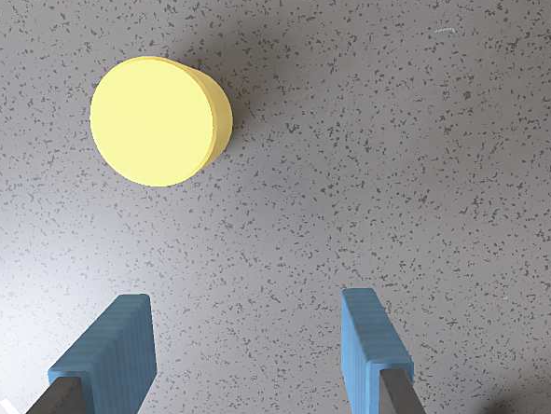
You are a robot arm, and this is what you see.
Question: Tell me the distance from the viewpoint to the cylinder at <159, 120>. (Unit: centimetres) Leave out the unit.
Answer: 10.7

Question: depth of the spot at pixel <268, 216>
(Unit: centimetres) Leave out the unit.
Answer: 14.4

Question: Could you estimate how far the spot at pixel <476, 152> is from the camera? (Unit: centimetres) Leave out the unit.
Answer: 13.6

